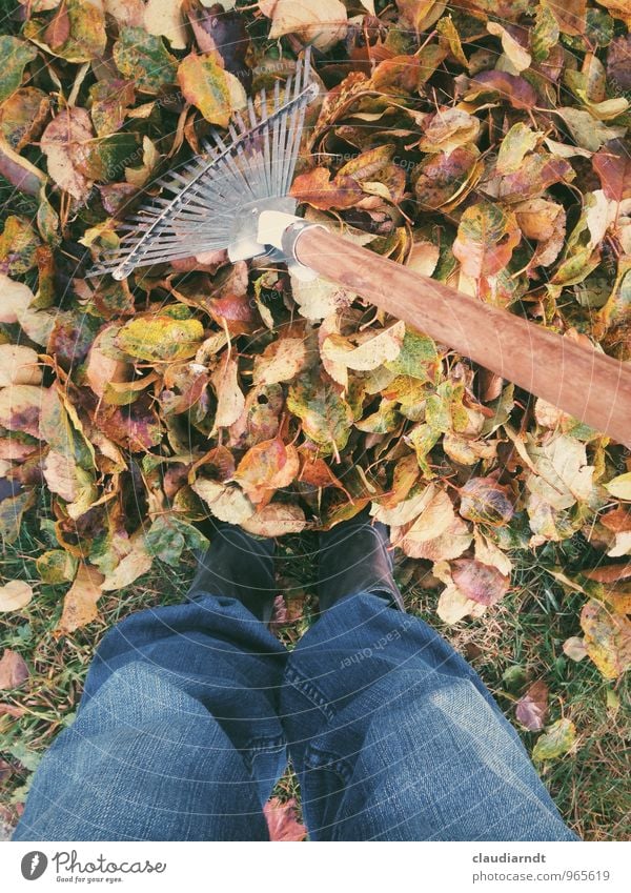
The fan rake near (223, 186) or the black shoe near (355, 563): which one is nearer the camera?
fan rake
What is the depth value of the brown leaf near (70, 150)? Measure in metres.
1.049
Guess how far the green leaf near (160, 338) is from the lens. Measure in metres.
1.025
How far does the camera sit from pixel (469, 591)? Measure in metres.
1.178
what is distance of pixel (16, 295) to the camera
Measure in metres.
1.076
Judging from the image, how far is the black shoe near (355, 563) from the fan rake near (223, 186)? Measure in metres.
0.466
